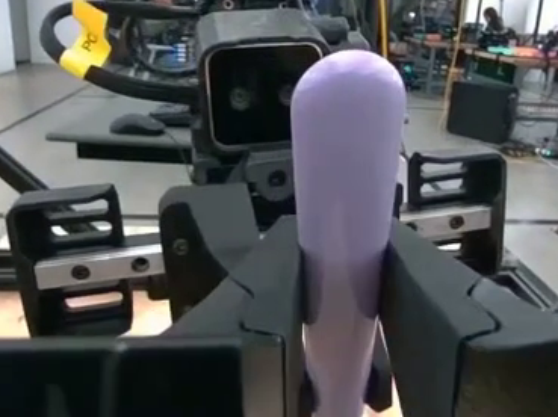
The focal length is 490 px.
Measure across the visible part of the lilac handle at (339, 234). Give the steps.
Physical size ≈ 1.6 cm
Opposite edges: (298, 234), (387, 234)
Apparent size = 387 − 298 = 89 px
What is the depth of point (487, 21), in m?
5.781
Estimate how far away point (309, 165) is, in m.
0.081
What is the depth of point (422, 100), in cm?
612.3
